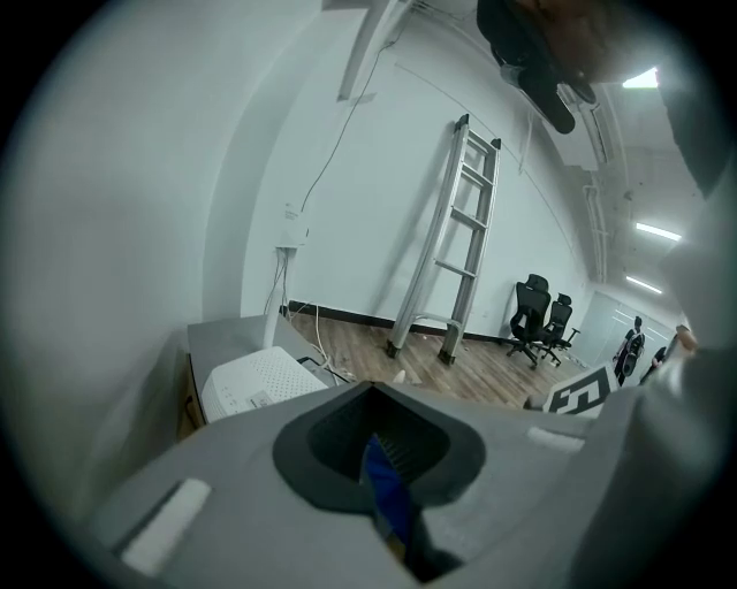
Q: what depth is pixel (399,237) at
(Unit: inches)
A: 47.9 inches
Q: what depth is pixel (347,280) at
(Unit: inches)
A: 48.0 inches
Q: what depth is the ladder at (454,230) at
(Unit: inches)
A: 52.7 inches
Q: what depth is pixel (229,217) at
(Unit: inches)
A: 12.4 inches
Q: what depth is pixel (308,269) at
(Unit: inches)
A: 43.8 inches
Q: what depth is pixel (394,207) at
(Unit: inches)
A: 44.5 inches
